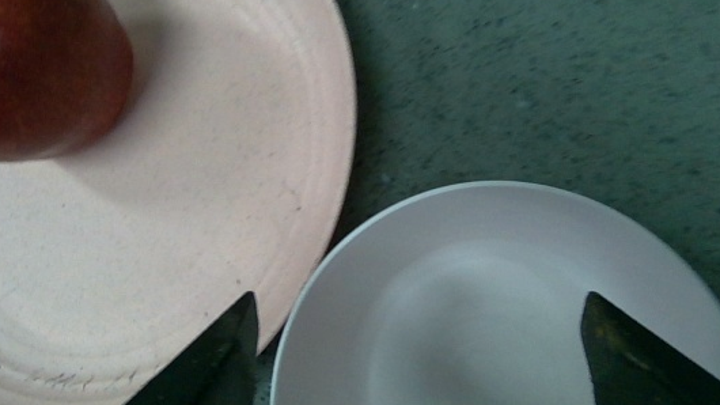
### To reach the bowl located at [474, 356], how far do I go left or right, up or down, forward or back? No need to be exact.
Right 1 inch; down 3 inches; forward 2 inches.

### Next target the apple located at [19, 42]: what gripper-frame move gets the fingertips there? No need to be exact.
Left 4 inches; up 1 inch; forward 3 inches.

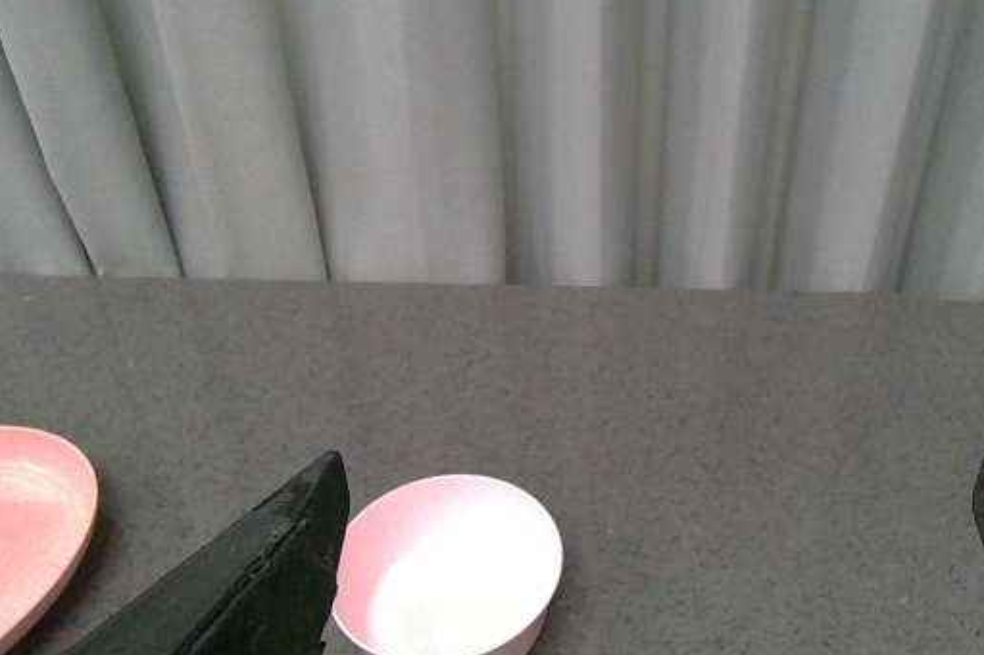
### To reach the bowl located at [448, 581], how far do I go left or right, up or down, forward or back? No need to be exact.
Left 3 inches; down 11 inches; forward 9 inches.

